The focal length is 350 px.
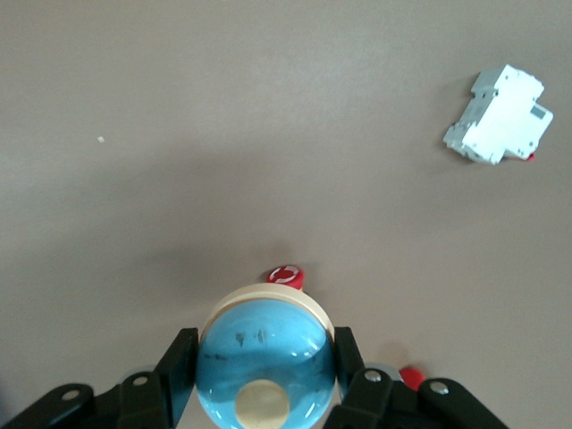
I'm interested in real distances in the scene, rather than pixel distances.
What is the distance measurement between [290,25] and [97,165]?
217mm

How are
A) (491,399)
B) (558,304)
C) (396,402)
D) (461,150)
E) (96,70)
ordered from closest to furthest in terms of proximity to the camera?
1. (396,402)
2. (96,70)
3. (461,150)
4. (558,304)
5. (491,399)

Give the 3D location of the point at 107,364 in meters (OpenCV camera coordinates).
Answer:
(-0.195, 0.161, 0.371)

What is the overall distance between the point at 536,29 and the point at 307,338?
0.37m

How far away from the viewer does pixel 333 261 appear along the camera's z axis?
0.36m

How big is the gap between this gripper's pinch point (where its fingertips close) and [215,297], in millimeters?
210

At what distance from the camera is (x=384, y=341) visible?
39.4 cm

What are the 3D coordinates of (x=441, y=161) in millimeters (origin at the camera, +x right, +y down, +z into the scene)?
(154, -55, 346)

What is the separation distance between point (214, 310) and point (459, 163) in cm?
29.9

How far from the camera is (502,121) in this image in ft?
1.00

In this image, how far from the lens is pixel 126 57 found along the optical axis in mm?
299

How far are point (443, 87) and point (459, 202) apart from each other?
0.385 feet

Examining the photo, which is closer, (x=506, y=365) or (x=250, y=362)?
(x=250, y=362)

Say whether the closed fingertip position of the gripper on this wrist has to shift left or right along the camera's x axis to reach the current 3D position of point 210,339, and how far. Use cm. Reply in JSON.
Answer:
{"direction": "left", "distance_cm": 1.9}

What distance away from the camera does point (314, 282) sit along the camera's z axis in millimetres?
367

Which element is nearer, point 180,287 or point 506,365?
point 180,287

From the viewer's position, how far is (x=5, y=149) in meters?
0.31

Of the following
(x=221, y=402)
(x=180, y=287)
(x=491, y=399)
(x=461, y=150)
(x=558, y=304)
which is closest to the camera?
(x=221, y=402)

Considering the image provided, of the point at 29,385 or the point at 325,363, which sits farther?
the point at 29,385

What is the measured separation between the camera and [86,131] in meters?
0.31

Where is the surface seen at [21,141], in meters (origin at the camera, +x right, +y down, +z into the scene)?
(-0.239, -0.067, 0.308)

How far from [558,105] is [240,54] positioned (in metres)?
0.32

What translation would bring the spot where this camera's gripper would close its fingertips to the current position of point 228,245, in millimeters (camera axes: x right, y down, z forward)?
(-49, -30, 186)

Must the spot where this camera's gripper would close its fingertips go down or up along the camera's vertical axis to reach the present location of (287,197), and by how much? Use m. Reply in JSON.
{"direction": "up", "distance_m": 0.077}

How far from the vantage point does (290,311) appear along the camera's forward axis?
0.14 metres

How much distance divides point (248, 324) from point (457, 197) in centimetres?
30.2

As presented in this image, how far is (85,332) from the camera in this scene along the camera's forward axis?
0.36m
